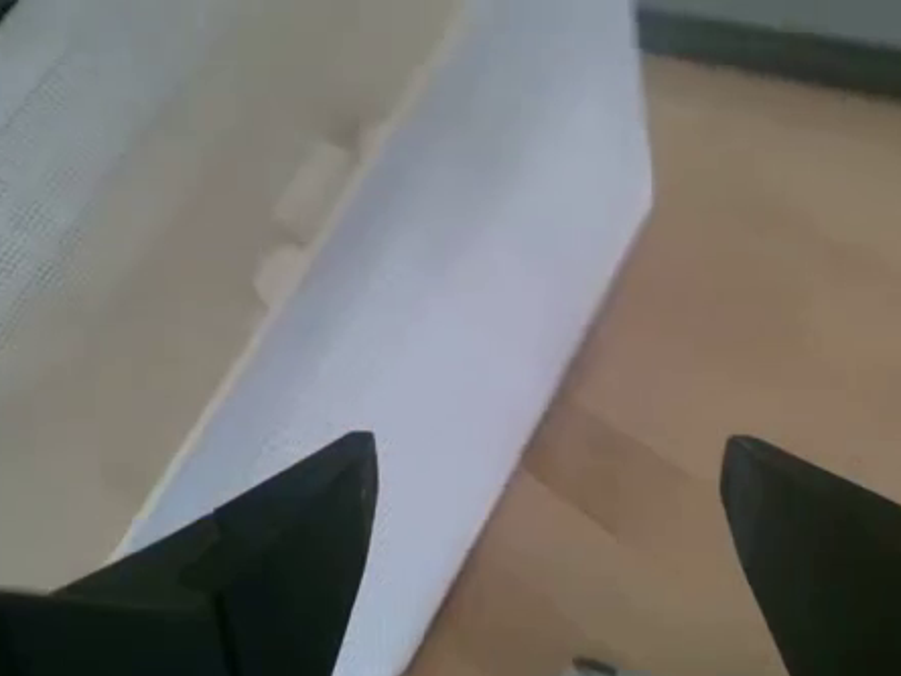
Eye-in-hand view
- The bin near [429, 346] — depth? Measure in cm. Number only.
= 24.7
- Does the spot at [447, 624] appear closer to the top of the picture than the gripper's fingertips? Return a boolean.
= False
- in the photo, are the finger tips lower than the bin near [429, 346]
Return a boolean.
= True
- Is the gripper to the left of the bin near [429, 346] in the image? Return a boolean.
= False
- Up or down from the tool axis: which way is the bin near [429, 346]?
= down
